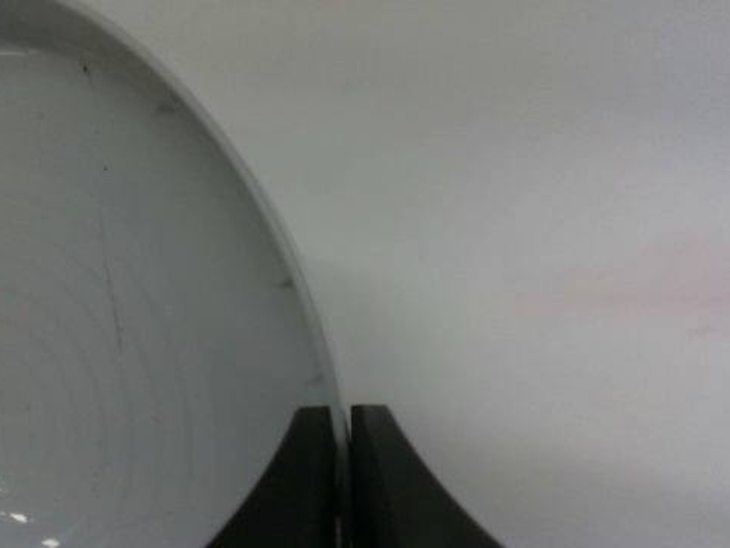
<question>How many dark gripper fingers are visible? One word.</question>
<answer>Two</answer>
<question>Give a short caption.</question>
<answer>Gripper at the rim of a pale round dish</answer>
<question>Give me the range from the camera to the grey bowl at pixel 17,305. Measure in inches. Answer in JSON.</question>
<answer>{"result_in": 5.3}</answer>
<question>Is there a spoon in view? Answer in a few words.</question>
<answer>No, no spoon is visible.</answer>
